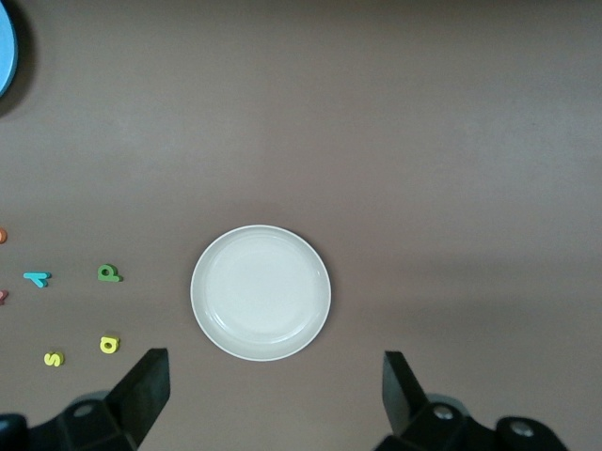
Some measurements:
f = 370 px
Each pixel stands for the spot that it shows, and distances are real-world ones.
Input: Now find how far point 158,374 is from point 98,152. No need to be exact.
Output: 48 centimeters or so.
Input: Point 226,391 is how far from the camera? No need to be exact.
Output: About 56 centimeters.
Input: point 414,331 further than 100 centimeters from cam
Reply YES or NO.
Output: NO
Input: What's the spatial distance between point 414,331 and point 44,180? No need to be exact.
Output: Estimated: 59 centimeters.
